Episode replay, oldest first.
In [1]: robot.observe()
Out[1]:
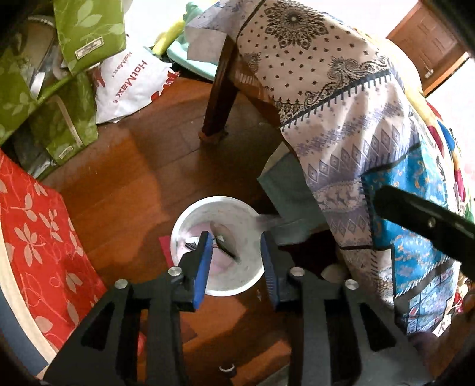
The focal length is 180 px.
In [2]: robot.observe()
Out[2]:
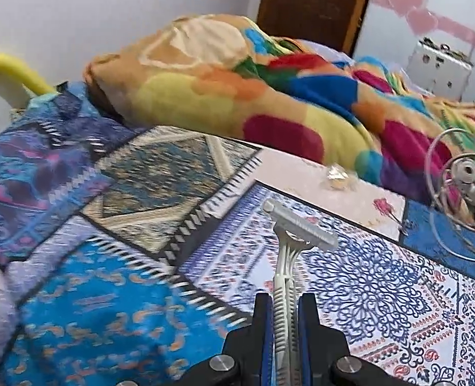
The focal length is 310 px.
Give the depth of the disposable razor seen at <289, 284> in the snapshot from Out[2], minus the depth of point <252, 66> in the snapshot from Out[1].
-126 mm.

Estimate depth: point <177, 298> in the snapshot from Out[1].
About 65 mm.

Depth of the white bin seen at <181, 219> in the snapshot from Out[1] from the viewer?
About 305 mm.

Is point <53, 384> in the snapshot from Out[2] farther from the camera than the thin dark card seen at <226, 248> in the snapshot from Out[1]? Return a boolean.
False

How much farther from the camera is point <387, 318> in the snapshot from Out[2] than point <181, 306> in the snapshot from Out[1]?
183 mm.

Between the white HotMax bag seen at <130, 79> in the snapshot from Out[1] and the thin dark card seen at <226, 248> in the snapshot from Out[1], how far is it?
About 594 mm.

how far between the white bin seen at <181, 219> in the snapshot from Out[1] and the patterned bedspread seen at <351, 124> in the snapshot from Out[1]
About 295 mm.

